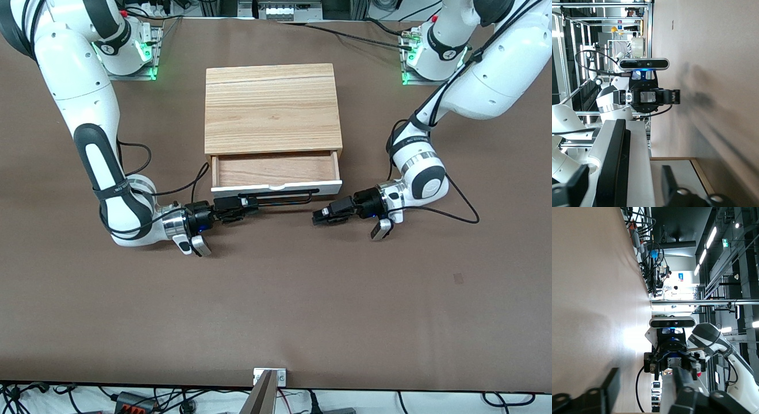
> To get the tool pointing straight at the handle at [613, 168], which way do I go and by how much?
12 mm left, 1 mm up.
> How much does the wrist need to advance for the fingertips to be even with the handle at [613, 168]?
8 mm.
